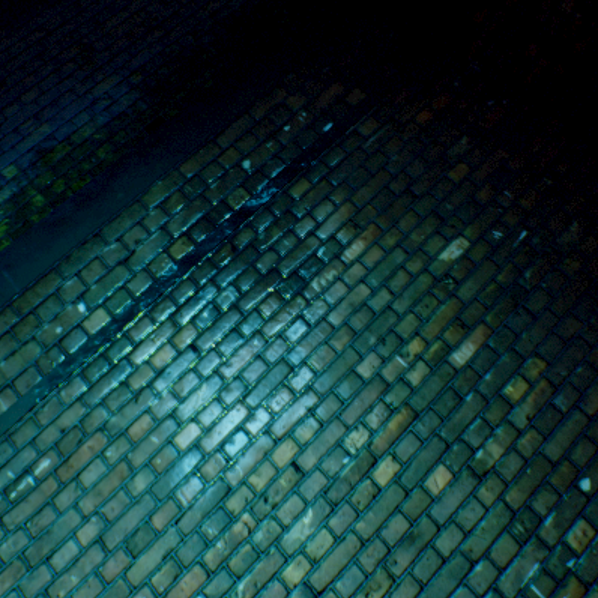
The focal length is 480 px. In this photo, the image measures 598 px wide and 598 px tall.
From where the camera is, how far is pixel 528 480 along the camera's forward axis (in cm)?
230

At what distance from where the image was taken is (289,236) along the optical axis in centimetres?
259

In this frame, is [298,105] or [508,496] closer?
[508,496]

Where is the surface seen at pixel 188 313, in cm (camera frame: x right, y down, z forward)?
(-57, 6, 254)

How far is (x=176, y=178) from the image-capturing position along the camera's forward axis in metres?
2.70

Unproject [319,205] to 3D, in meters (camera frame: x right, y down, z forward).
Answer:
(0.12, -0.53, 2.62)

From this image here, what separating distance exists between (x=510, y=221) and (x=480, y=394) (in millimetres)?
919

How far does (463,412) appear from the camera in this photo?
2371mm

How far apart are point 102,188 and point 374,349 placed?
1748 mm

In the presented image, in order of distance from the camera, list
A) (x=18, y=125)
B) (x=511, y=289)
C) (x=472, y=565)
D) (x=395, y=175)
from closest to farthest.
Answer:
(x=472, y=565)
(x=511, y=289)
(x=395, y=175)
(x=18, y=125)

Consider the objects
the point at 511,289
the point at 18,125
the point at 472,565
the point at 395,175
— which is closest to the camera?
the point at 472,565

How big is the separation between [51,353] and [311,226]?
149 cm

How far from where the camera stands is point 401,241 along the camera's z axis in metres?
2.55

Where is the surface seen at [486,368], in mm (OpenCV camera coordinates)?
(913, 322, 2402)

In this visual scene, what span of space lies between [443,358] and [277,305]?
87cm

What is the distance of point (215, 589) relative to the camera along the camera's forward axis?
7.53ft

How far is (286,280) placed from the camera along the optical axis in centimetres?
255

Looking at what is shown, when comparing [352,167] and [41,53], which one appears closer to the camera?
[352,167]

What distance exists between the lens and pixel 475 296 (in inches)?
97.3

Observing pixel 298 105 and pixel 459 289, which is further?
pixel 298 105

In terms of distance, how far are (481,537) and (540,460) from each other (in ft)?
1.40

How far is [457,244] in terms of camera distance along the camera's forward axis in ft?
8.30

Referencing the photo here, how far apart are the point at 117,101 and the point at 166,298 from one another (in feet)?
4.28
